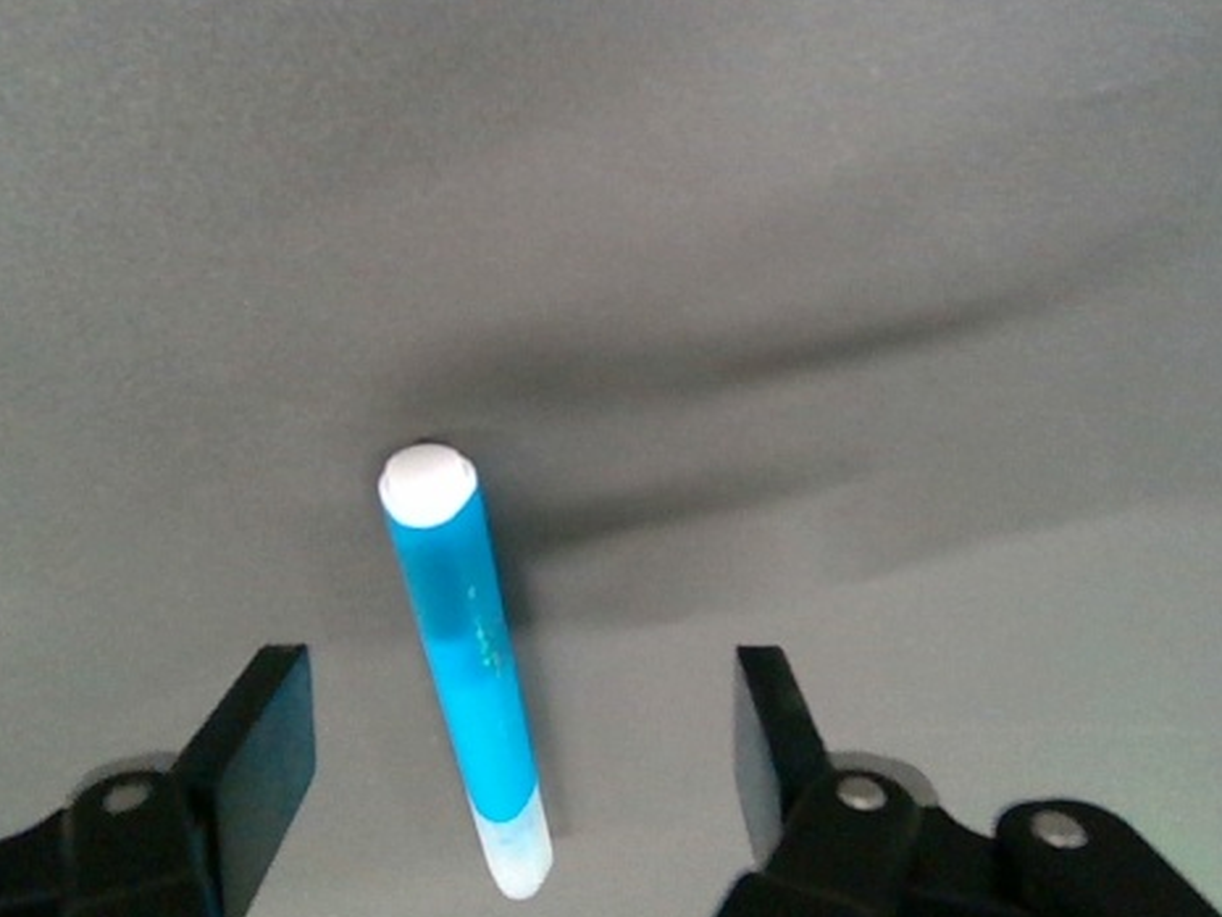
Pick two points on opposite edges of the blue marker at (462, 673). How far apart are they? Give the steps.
Actual size ~ 1.5 cm
Endpoints: (434, 681), (515, 660)
Size in pixels = sqrt((515 - 434)**2 + (681 - 660)**2) = 84 px
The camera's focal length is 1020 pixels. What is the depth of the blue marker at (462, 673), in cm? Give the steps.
Depth = focal length * actual size / size in pixels = 1020 * 1.5 / 84 = 18.2 cm
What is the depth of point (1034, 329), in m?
0.151
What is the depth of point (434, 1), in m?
0.120
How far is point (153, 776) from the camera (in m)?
0.116
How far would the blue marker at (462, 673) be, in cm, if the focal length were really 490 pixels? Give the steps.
Depth = focal length * actual size / size in pixels = 490 * 1.5 / 84 = 8.8 cm
